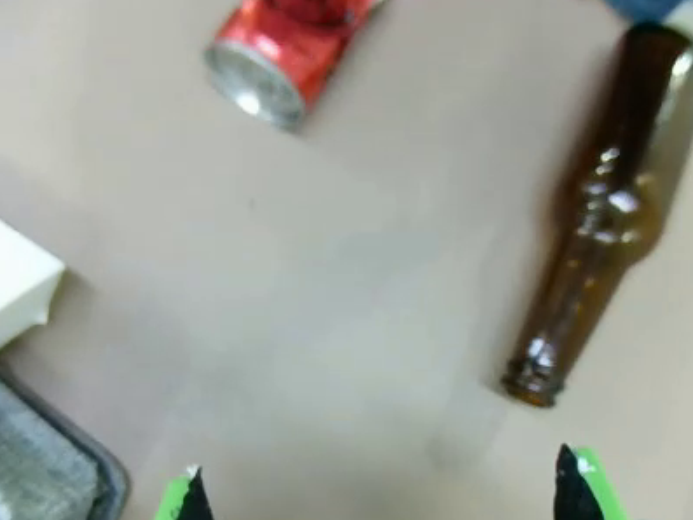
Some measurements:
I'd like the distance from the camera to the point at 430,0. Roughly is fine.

0.32 meters

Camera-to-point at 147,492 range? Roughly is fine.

0.26 meters

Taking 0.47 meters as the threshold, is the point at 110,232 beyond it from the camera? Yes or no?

no

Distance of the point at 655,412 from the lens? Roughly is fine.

0.27 meters

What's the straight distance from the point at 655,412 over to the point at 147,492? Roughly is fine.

0.23 meters

